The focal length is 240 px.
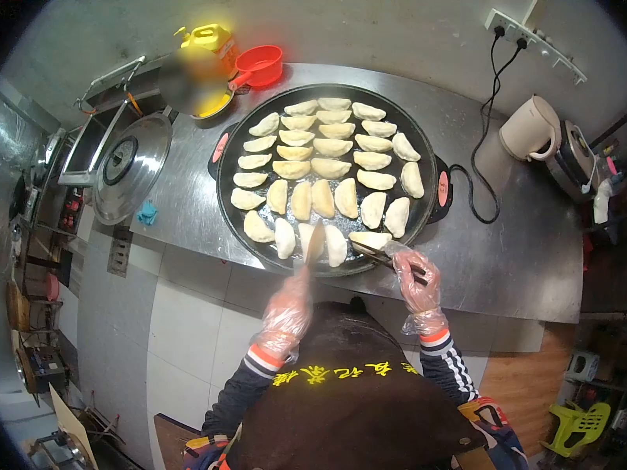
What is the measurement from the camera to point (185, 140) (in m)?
0.727

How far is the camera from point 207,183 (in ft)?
2.208

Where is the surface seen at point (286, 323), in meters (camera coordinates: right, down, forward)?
(-0.041, 0.133, 0.345)

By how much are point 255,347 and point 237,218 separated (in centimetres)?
33.0

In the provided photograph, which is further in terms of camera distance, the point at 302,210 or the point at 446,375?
the point at 302,210

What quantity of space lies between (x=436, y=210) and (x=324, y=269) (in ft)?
0.973

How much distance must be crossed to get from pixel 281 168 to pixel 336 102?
0.261m

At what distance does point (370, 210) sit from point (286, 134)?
0.995 feet

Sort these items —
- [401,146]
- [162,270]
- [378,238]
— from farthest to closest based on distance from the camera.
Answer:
1. [162,270]
2. [401,146]
3. [378,238]

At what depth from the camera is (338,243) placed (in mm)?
524

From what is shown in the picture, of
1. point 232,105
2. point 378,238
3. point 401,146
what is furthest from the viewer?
point 232,105

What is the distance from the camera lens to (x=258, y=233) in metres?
0.552

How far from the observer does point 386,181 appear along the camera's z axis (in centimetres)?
56.0

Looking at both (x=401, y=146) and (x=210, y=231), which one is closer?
(x=401, y=146)

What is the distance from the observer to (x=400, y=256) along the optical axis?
0.366m

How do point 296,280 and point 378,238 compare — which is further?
point 378,238

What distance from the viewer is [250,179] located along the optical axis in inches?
23.18

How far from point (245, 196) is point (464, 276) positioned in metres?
0.620

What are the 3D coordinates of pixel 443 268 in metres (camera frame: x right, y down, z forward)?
(0.349, 0.087, 0.578)

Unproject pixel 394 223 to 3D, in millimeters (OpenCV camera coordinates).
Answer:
(190, -28, 543)

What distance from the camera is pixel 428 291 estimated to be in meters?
0.344

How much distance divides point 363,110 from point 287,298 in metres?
0.547

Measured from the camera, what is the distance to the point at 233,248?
62.8 cm
